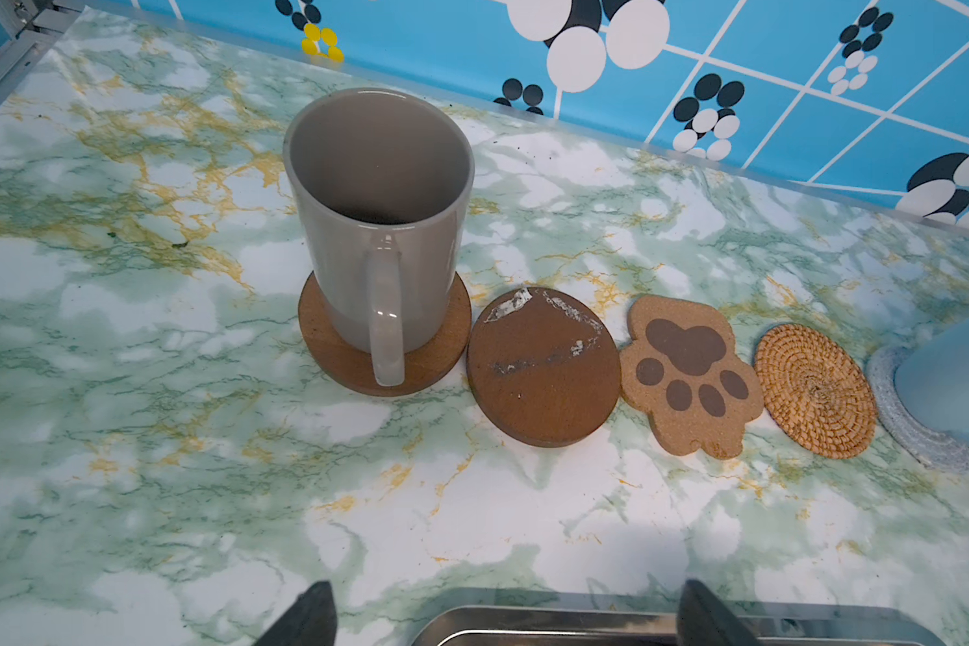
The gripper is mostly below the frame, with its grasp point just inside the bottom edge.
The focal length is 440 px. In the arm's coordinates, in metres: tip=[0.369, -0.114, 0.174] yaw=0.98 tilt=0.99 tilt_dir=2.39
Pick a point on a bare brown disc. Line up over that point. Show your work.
Bare brown disc: at (543, 369)
Spot straight below the gripper: (430, 608)
Error right in the image: about 0.065 m
Error up in the image: about 0.133 m
Image right, in the arm's axes = (cos(yaw), sin(yaw)) = (cos(0.98), sin(0.98)) = (0.557, 0.830)
Image up, in the arm's axes = (-sin(yaw), cos(yaw)) = (-0.830, 0.557)
Move = error right * image right + error up * image up = 0.065 * (0.557, 0.830) + 0.133 * (-0.830, 0.557) = (-0.074, 0.128) m
Goal = tip + move = (0.369, -0.114) + (-0.074, 0.128) = (0.295, 0.014) m
Length of the move = sqrt((-0.074)^2 + 0.128^2) = 0.148 m
Lined up to begin with (within 0.02 m)? 0.148 >= 0.02, so no
